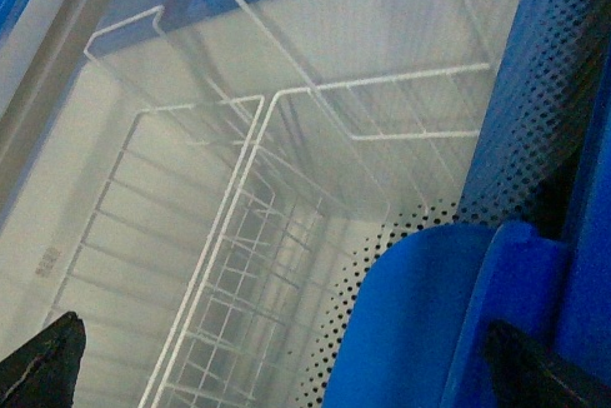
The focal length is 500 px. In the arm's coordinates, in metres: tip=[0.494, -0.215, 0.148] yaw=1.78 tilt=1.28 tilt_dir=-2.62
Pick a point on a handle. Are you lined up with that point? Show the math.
Handle: at (400, 373)
Going straight down, the gripper lands at: (358, 371)
Error right in the image ~ 0.011 m
Error up in the image ~ -0.003 m
Image right, in the arm's axes = (cos(yaw), sin(yaw)) = (cos(1.78), sin(1.78)) = (-0.208, 0.978)
Image up, in the arm's axes = (-sin(yaw), cos(yaw)) = (-0.978, -0.208)
Move = error right * image right + error up * image up = 0.011 * (-0.208, 0.978) + (-0.003) * (-0.978, -0.208) = (0.001, 0.011) m
Goal = tip + move = (0.494, -0.215) + (0.001, 0.011) = (0.495, -0.204) m
Length of the move = sqrt(0.001**2 + 0.011**2) = 0.011 m
Lined up (within 0.02 m)? 0.011 < 0.02, so yes
